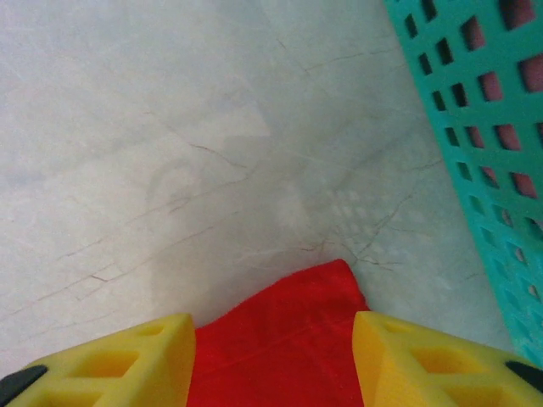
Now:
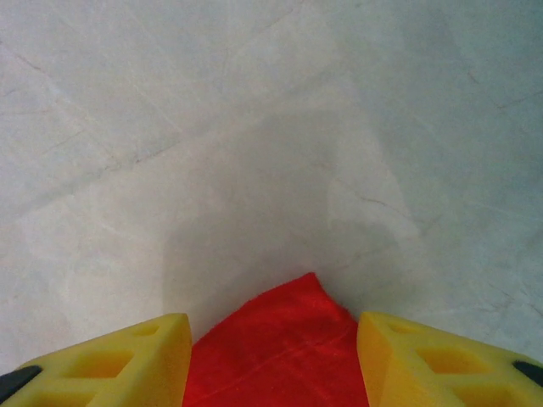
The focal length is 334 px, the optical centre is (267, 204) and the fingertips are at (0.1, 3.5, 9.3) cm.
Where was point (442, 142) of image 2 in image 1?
[258, 97]
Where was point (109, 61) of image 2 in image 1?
out of view
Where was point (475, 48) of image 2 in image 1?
[281, 16]
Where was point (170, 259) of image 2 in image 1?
out of view
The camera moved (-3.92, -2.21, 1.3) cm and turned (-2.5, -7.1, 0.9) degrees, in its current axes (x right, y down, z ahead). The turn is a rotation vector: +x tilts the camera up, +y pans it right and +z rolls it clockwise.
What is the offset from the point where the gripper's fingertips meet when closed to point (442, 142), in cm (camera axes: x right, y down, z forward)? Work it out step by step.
Match in image 1: (258, 97)
Lens distortion: small
Corrected for the turn = (258, 97) rotated by (2.5, 7.1, -0.9) degrees = (298, 80)
Disparity in x = 298 − 442 = -144 px
Pixels from centre = 298 − 267 = 31 px
Depth = (focal length × move right − pixels from centre × move ahead) ÷ disparity = (334 × (-3.92) − 31 × 1.3) ÷ (-144) = (-1309.28 − 40.3) ÷ (-144) = -1349.58 ÷ (-144) = 9.4 cm
Right of the camera = (x − centre x) × depth ÷ focal length = (442 − 267) × 9.4 ÷ 334 = 4.9 cm
Down from the camera = (y − centre y) × depth ÷ focal length = (142 − 204) × 9.4 ÷ 334 = -1.7 cm
From the fingertips = (right, down, depth) − fingertips = (4.9, -1.7, 9.4) − (0.1, 3.5, 9.3) = (4.8, -5.2, 0.1) cm
Would closing now pinch that exact spot? no
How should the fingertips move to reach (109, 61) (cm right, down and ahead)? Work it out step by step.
Match in image 1: out of view, so can't triangulate
Depth ≈ 9.3 cm
Right of the camera = (x − centre x) × depth ÷ focal length = (109 − 267) × 9.3 ÷ 334 = -4.4 cm
Down from the camera = (y − centre y) × depth ÷ focal length = (61 − 204) × 9.3 ÷ 334 = -4.0 cm
From the fingertips = (right, down, depth) − fingertips = (-4.4, -4.0, 9.3) − (0.1, 3.5, 9.3) = (-4.5, -7.5, 0.0) cm
Would closing now pinch that exact spot? no
